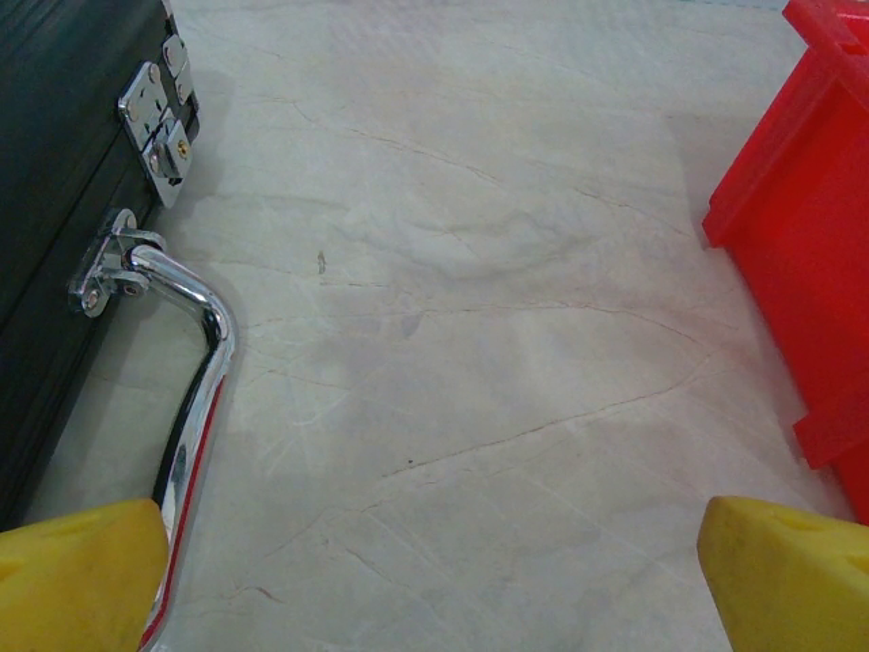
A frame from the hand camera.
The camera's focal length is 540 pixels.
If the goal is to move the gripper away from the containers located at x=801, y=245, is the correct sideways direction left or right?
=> left
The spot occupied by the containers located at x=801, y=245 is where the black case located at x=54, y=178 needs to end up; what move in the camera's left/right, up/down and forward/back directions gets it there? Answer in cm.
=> 20.9 to the right, 0.8 down and 4.7 forward
